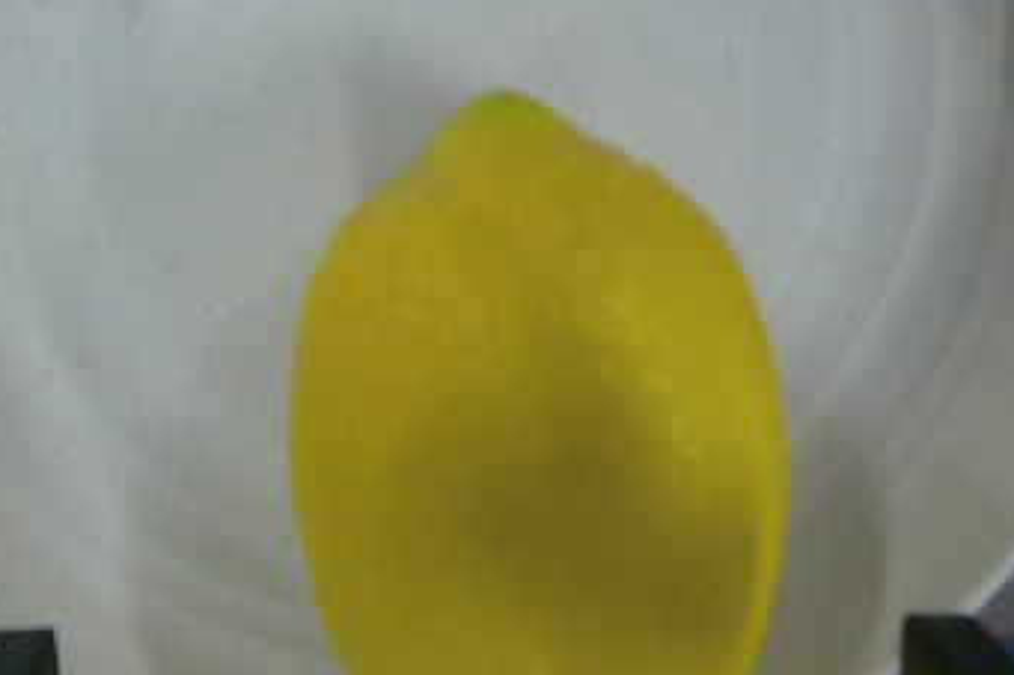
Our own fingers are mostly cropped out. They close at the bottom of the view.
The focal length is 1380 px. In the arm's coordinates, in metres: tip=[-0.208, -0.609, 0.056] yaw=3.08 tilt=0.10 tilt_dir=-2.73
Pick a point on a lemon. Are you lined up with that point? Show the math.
Lemon: at (542, 450)
Where the gripper would land: (470, 652)
Offset right in the image ~ 0.008 m
Offset up in the image ~ 0.025 m
Image right, in the arm's axes = (cos(yaw), sin(yaw)) = (cos(3.08), sin(3.08)) = (-0.998, 0.062)
Image up, in the arm's axes = (-sin(yaw), cos(yaw)) = (-0.062, -0.998)
Move = offset right * image right + offset up * image up = 0.008 * (-0.998, 0.062) + 0.025 * (-0.062, -0.998) = (-0.010, -0.024) m
Target = tip + move = (-0.208, -0.609) + (-0.010, -0.024) = (-0.218, -0.633) m
Length of the move = sqrt((-0.010)**2 + (-0.024)**2) = 0.026 m
Lined up (within 0.02 m)? 0.026 >= 0.02, so no
